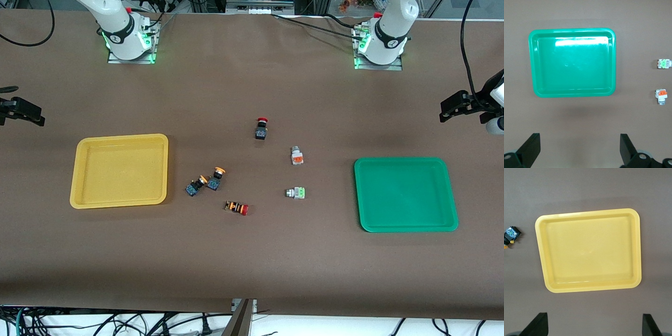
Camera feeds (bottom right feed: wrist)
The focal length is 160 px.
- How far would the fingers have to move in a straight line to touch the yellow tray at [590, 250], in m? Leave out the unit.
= 0.403
